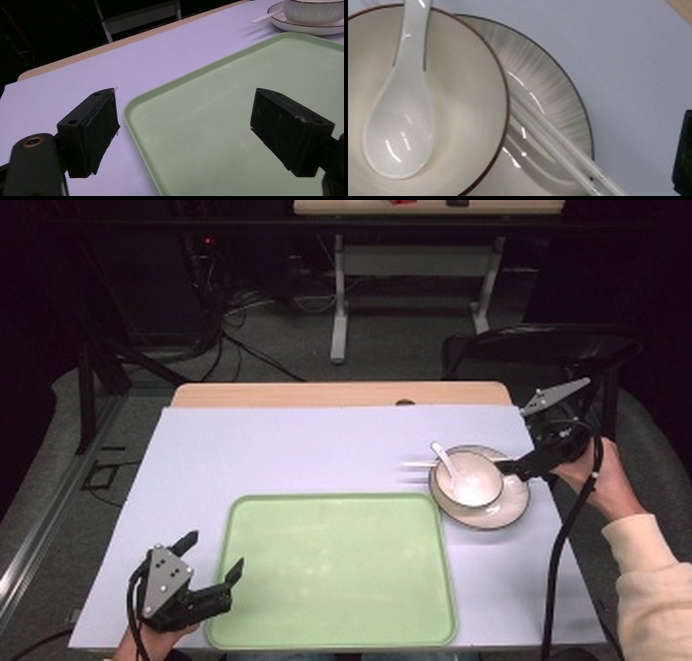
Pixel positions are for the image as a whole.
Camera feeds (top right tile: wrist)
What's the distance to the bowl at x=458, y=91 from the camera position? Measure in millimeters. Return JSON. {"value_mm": 227}
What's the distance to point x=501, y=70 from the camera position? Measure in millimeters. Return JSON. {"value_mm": 188}
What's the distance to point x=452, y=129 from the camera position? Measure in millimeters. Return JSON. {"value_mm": 226}
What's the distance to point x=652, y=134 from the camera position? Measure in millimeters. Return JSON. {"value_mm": 282}
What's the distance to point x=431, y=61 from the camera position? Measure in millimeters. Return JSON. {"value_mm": 221}
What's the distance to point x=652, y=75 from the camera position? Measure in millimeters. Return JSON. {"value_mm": 299}
